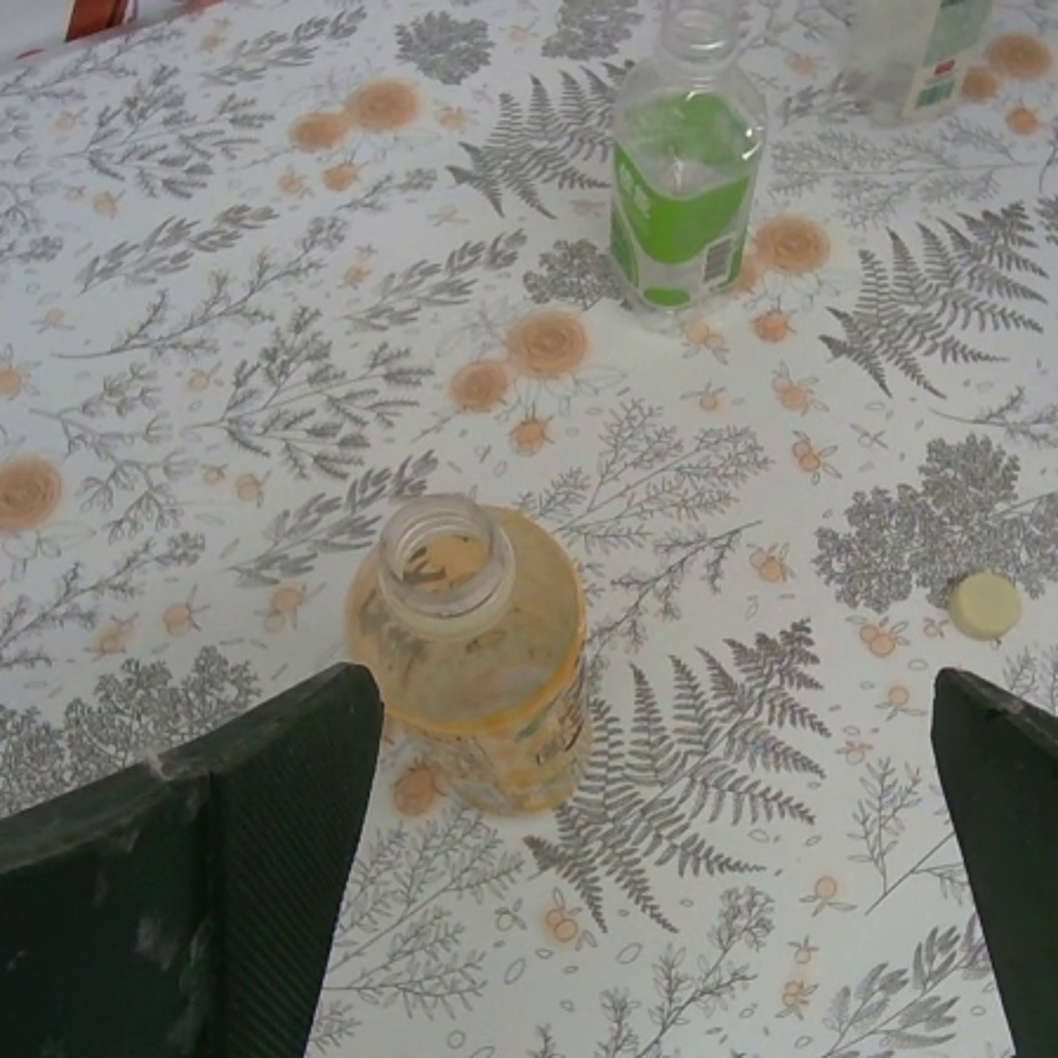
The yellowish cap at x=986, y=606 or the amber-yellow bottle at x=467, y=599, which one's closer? The closer one is the amber-yellow bottle.
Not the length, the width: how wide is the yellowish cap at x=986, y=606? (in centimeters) About 3 centimeters.
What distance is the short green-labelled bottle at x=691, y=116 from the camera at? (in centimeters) 37 centimeters.
